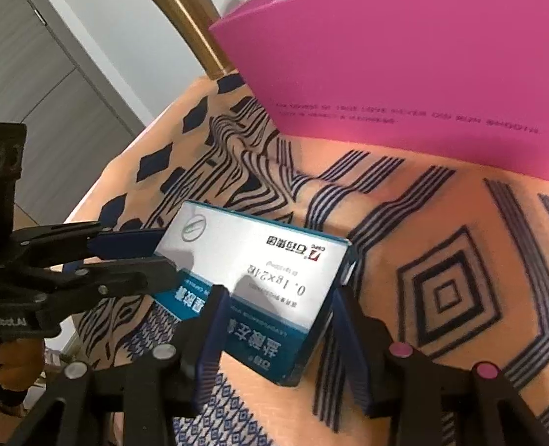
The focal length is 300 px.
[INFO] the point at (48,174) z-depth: 41.8 in
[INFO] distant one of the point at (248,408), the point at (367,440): the point at (248,408)
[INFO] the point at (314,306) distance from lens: 4.5 in
